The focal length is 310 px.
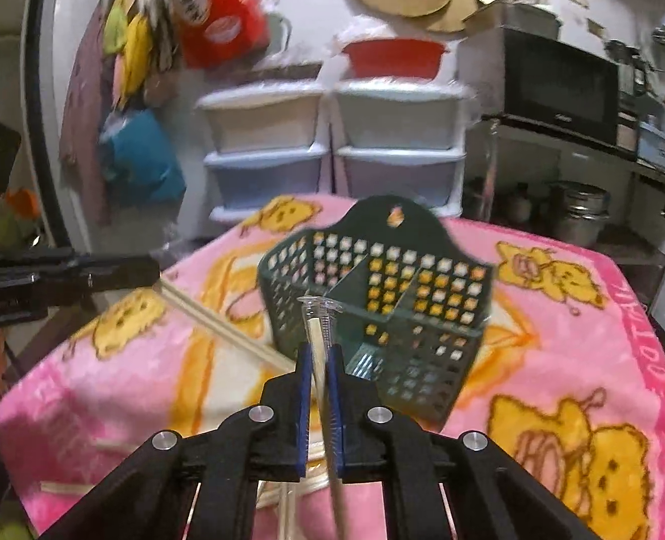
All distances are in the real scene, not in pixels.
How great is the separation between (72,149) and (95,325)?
1049 millimetres

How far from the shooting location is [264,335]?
0.335 m

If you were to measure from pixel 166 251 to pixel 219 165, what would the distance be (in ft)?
1.455

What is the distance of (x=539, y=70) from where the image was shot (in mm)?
536

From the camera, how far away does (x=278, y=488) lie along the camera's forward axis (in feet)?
0.587

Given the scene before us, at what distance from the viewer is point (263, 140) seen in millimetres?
749

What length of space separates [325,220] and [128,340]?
0.440m

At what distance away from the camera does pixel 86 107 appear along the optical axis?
802 mm

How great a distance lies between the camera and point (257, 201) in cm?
83.4

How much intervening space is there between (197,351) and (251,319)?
0.255 feet

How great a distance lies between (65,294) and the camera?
3.93 inches

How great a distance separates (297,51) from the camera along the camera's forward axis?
0.666 meters

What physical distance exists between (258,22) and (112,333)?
0.911m

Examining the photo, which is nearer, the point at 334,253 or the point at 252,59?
the point at 334,253

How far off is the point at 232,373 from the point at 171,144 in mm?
1068

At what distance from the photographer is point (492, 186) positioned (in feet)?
2.303

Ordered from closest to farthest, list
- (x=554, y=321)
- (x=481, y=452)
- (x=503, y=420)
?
(x=481, y=452) < (x=503, y=420) < (x=554, y=321)

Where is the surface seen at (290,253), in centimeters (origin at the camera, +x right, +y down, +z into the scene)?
(-3.8, -1.5, 27.7)

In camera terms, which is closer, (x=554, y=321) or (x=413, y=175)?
(x=554, y=321)

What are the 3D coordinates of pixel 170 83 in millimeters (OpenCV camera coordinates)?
(-575, -682, 854)

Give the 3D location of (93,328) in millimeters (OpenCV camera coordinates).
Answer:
(-340, 82, 339)

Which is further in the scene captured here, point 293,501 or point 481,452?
point 293,501

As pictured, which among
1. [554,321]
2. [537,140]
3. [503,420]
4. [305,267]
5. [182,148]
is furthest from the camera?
[182,148]
